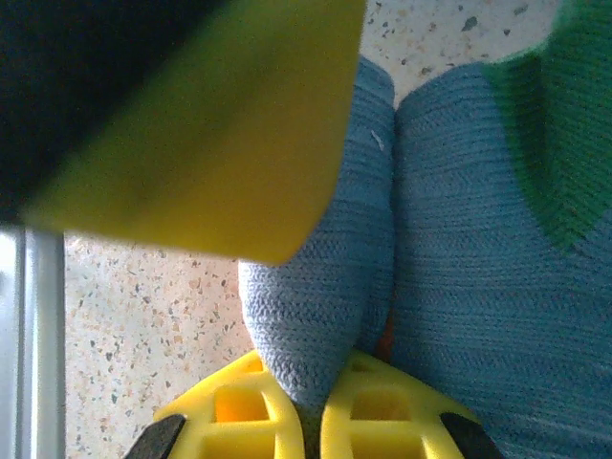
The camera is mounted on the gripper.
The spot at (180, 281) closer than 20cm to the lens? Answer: Yes
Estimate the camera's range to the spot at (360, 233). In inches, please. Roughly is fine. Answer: ~3in
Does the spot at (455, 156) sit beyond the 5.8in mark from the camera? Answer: No
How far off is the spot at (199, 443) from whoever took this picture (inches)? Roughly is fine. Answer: ~2in
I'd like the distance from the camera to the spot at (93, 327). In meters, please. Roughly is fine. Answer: ~0.16m
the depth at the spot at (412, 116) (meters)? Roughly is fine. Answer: ~0.09m
